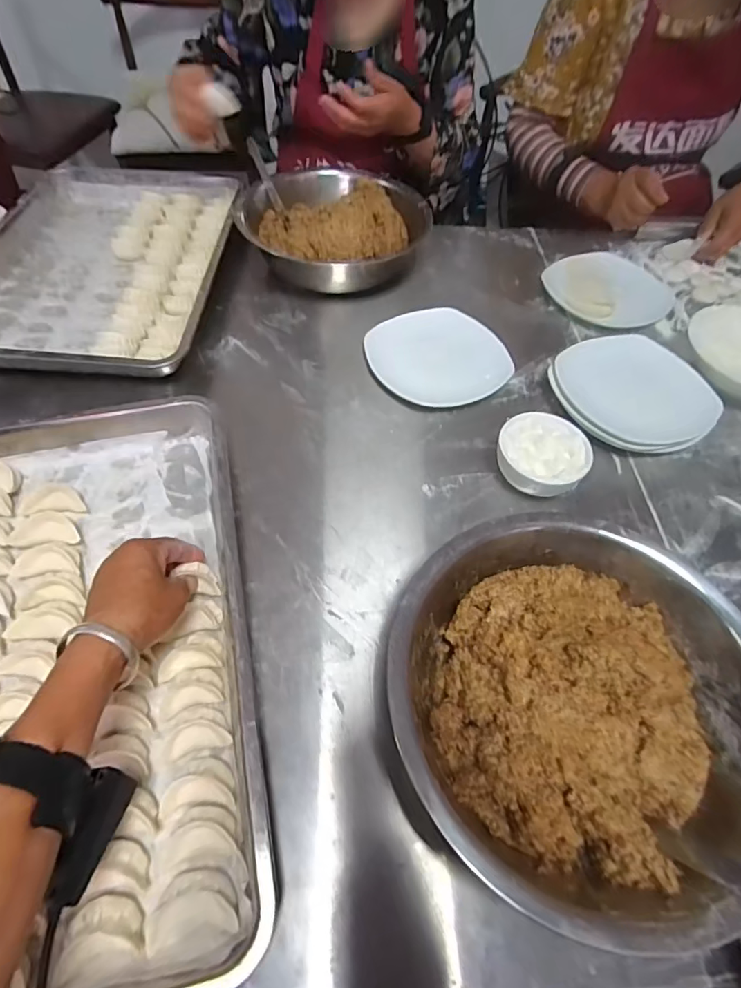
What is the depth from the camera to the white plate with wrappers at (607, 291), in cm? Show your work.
Edges: (552, 263), (663, 318)
Actual span across the line of sight ≈ 19.9 cm
Span in the image = √((663 − 552)² + (318 − 263)²) = 124 px
Focal length ≈ 500 px
Distance = focal length × actual span / span in the image = 500 × 19.9 / 124 = 80.2 cm
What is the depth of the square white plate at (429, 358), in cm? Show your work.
Edges: (365, 358), (511, 358)
Actual span across the line of sight ≈ 19.5 cm
Span in the image = 511 − 365 = 146 px
Distance = focal length × actual span / span in the image = 500 × 19.5 / 146 = 66.8 cm
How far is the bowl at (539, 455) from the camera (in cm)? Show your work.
Edges: (496, 455), (593, 455)
Actual span across the line of sight ≈ 10.9 cm
Span in the image = 593 − 496 = 97 px
Distance = focal length × actual span / span in the image = 500 × 10.9 / 97 = 56.2 cm
